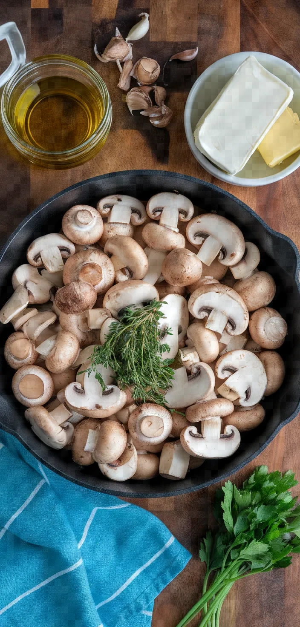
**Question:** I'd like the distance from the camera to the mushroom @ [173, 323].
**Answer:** 67.6 cm

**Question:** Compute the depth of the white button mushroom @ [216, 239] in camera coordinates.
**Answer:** 69.1 cm

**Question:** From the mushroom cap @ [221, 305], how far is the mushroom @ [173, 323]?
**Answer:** 4.7 cm

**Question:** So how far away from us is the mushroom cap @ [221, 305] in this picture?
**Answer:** 66.5 cm

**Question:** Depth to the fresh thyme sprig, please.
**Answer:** 63.5 cm

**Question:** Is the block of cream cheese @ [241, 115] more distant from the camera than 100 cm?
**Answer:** no

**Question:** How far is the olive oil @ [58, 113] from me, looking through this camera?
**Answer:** 72.1 cm

